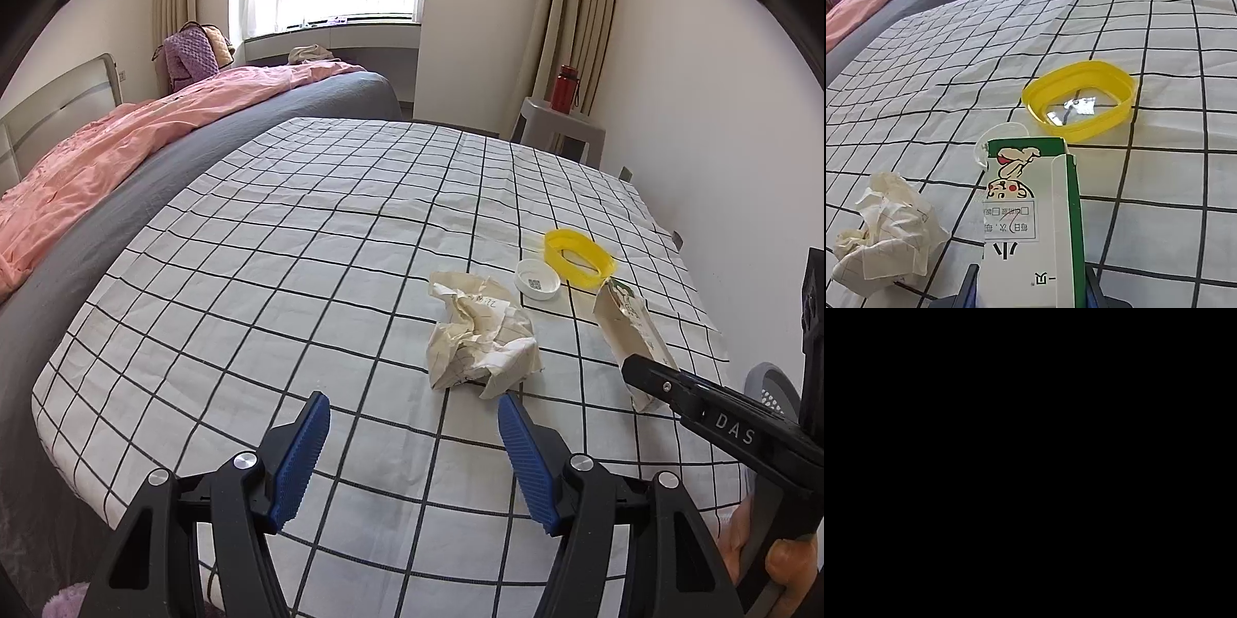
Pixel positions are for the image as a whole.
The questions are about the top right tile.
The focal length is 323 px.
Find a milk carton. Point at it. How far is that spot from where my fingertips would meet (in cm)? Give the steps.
Where the fingertips would meet: at (1033, 282), depth ≈ 12.9 cm
Milk carton: at (1030, 246), depth ≈ 11.3 cm
Ahead = object depth − fingertip depth = 11.3 − 12.9 = -1.6 cm
Right of the fingertips ≈ -0.1 cm
Down from the fingertips ≈ -1.8 cm
Straight-line distance = √(ahead² + right² + down²) = √((-1.6)² + (-0.1)² + (-1.8)²) = 2.4 cm
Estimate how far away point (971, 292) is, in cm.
10.1
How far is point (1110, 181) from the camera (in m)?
0.177
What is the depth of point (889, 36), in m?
0.534
